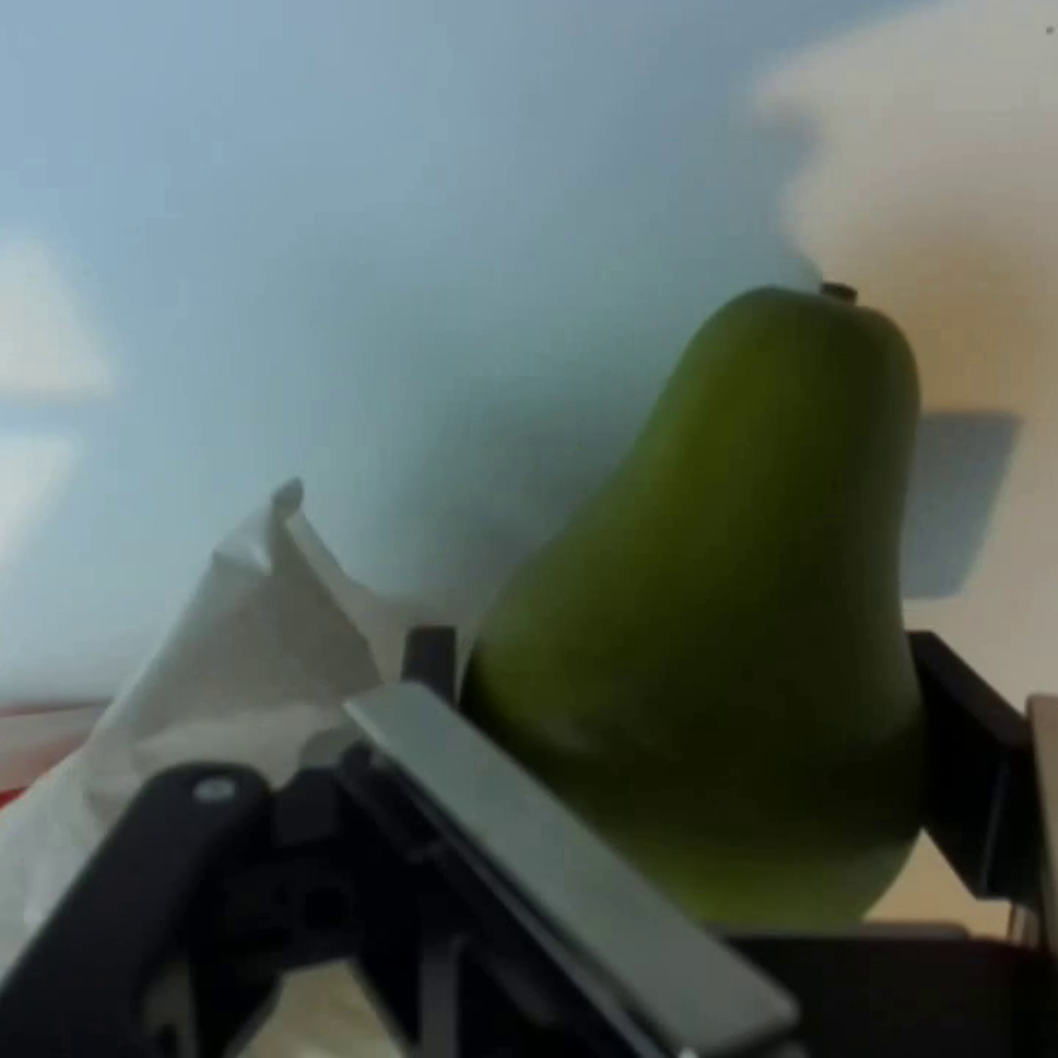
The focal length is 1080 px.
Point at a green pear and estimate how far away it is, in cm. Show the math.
Location: (707, 632)
Edge pixels: (605, 479), (922, 716)
Size in pixels = √((922 − 605)² + (716 − 479)²) = 396 px
Actual size ≈ 5.0 cm
Depth = focal length × actual size / size in pixels = 1080 × 5.0 / 396 = 13.6 cm
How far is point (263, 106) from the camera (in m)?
0.15
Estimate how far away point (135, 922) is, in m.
0.09
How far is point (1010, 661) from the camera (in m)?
0.21
